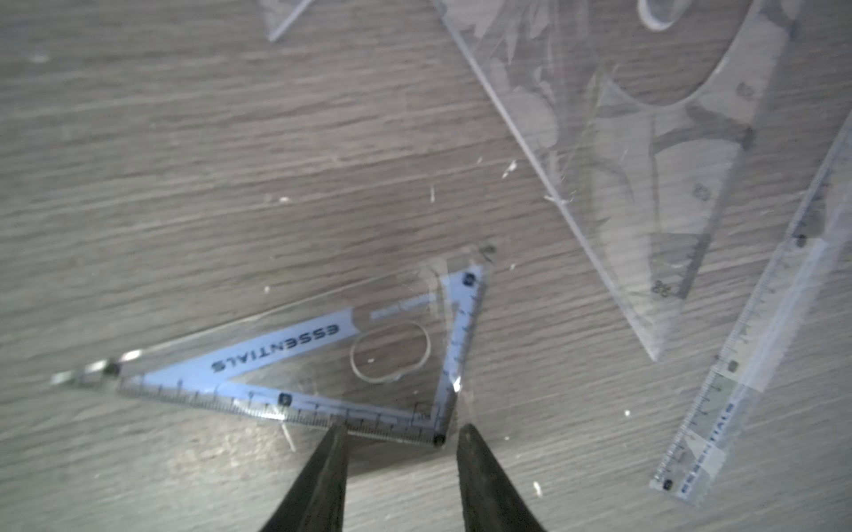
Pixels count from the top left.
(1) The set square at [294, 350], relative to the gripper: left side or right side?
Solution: left
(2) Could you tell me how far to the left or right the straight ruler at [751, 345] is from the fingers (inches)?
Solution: 5.0 in right
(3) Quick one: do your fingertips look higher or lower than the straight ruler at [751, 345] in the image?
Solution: lower
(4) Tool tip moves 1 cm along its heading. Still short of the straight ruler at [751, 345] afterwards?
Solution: yes
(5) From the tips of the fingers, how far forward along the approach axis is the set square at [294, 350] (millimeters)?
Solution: ~9 mm
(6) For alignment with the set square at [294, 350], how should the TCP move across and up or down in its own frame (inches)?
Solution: 1.4 in left, 1.0 in up
